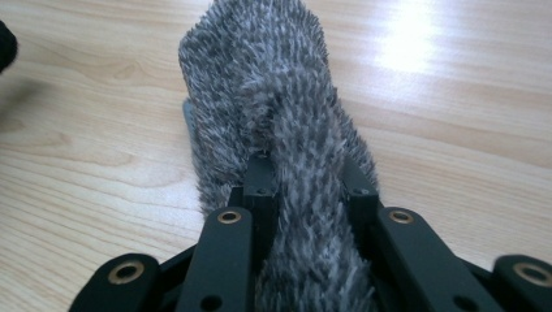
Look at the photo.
> distance from camera to the grey furry toy at x=261, y=59 in centimetres? Reply in plain English.
Somewhere near 10.7 cm.
> Measure the straight-line distance from the grey furry toy at x=261, y=59 to point x=427, y=147. In centimetres, please. Reply in plain English.
I get 9.5 cm.
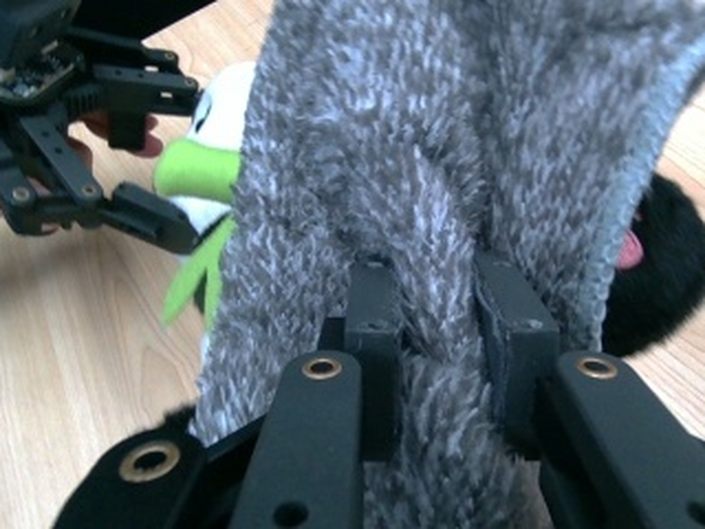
> distance from camera to point x=448, y=428 in centimetres? Reply in plain English.
Somewhere near 7.7 cm.
> Measure the straight-line distance from point x=366, y=210 to the black panda paw at x=677, y=265. In centimetres, please. Reply in plain English.
I get 6.8 cm.
